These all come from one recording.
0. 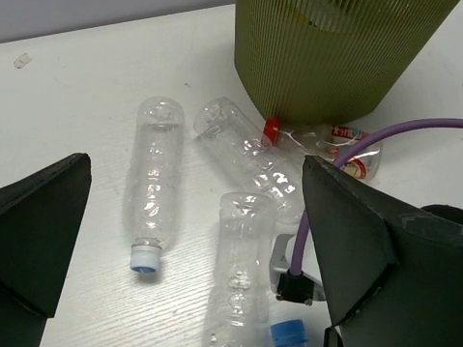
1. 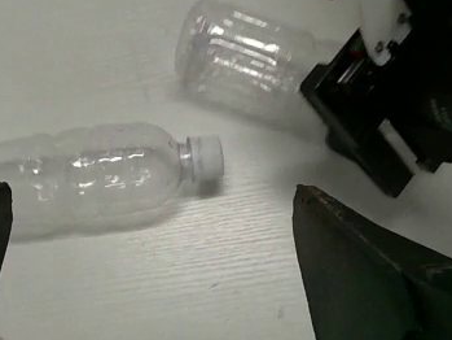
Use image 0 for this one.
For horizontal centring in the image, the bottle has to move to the right.
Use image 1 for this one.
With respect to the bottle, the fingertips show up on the right side of the frame.
